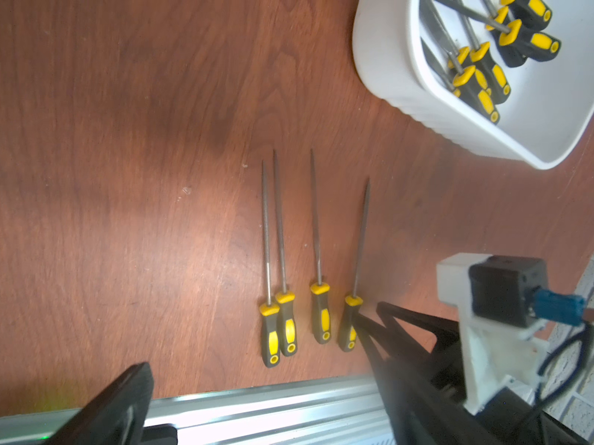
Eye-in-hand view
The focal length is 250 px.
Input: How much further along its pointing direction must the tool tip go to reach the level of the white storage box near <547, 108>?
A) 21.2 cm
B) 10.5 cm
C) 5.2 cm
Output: A
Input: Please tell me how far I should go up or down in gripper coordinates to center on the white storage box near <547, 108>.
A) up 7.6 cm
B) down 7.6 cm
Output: A
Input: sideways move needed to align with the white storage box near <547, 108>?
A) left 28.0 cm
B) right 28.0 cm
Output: B
